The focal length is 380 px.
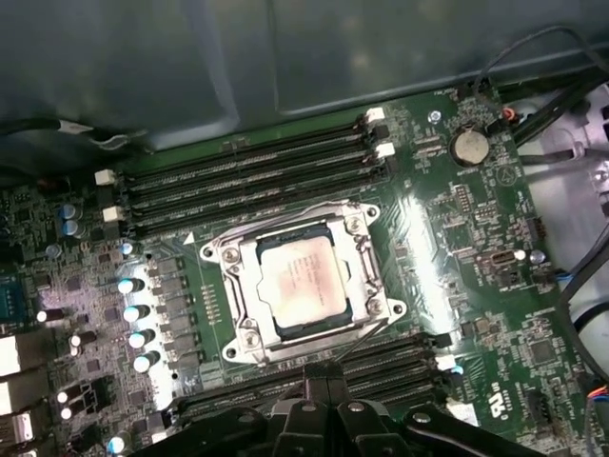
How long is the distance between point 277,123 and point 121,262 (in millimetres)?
117

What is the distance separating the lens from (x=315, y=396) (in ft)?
0.412

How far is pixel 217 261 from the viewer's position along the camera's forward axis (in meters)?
0.207

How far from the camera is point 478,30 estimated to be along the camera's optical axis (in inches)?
6.88

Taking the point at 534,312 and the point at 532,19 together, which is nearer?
the point at 532,19

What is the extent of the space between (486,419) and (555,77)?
0.219m

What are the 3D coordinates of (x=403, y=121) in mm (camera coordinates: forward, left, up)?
(223, -60, 66)

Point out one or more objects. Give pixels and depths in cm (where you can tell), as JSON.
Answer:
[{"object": "grey cpu cover", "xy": [248, 290], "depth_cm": 20.2}, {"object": "thin wire lever", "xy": [359, 344]}]

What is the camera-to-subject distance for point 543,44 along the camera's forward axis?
20.5cm

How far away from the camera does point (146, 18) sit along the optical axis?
0.120 metres

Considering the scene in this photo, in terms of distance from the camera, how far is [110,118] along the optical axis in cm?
17.6

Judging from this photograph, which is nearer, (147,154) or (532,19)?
(532,19)

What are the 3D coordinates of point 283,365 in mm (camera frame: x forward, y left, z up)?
(202, 10, -71)

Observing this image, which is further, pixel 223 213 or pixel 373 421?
pixel 223 213

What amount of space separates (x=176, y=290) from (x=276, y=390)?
7.5cm

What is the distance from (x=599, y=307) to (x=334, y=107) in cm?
19.5

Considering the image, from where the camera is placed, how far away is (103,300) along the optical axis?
0.203m

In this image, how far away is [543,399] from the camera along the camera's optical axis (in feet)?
0.675
